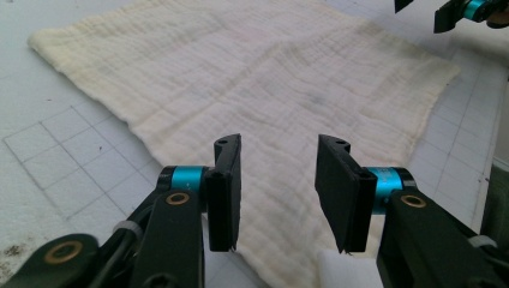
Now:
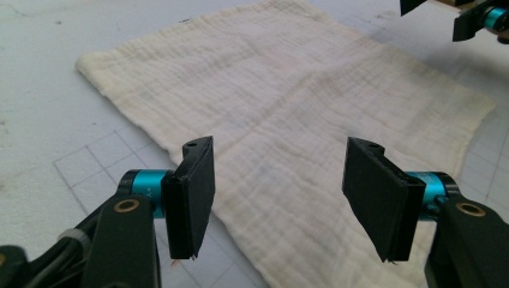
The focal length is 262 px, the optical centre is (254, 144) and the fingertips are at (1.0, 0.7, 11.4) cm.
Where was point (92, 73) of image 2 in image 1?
[46, 49]
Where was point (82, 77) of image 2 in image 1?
[35, 54]
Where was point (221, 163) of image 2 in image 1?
[182, 132]
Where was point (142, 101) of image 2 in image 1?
[100, 75]
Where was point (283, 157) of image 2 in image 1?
[247, 124]
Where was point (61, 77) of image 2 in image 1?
[13, 55]
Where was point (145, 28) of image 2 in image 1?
[106, 5]
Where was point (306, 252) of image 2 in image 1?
[268, 213]
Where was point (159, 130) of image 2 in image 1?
[117, 102]
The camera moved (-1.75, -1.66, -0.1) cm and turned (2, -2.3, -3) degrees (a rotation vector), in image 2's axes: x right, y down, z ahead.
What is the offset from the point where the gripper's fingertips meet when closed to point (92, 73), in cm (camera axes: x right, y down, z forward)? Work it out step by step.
In image 1: (46, 49)
Lens distortion: small
With the camera's turn undone = (46, 49) rotated by (-2, 2.3, 3) degrees = (70, 52)
Parallax in x = 70 − 92 = -22 px
Pixels from centre = 70 − 254 = -184 px
Depth = (focal length × move right − pixels from centre × move ahead) / parallax = (262 × (-1.75) − (-184) × (-0.1)) / (-22) = (-458.5 − 18.4) / (-22) = -476.9 / (-22) = 21.7 cm
Right of the camera ≈ -13.6 cm
Down from the camera ≈ -5.9 cm
Offset = (right, down, depth) − fingertips = (-13.6, -5.9, 21.7) − (1.0, 0.7, 11.4) = (-14.6, -6.6, 10.3) cm
Is that point where the fingertips would close? no
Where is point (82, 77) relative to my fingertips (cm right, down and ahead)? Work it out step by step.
In image 1: (35, 54)
Lens distortion: small
With the camera's turn undone = (35, 54) rotated by (-2, 2.3, 3) degrees = (59, 56)
Parallax in x = 59 − 82 = -23 px
Pixels from centre = 59 − 254 = -195 px
Depth = (focal length × move right − pixels from centre × move ahead) / parallax = (262 × (-1.75) − (-195) × (-0.1)) / (-23) = (-458.5 − 19.5) / (-23) = -478 / (-23) = 20.8 cm
Right of the camera ≈ -13.9 cm
Down from the camera ≈ -5.4 cm
Offset = (right, down, depth) − fingertips = (-13.9, -5.4, 20.8) − (1.0, 0.7, 11.4) = (-14.9, -6.1, 9.4) cm
Is that point where the fingertips would close? no
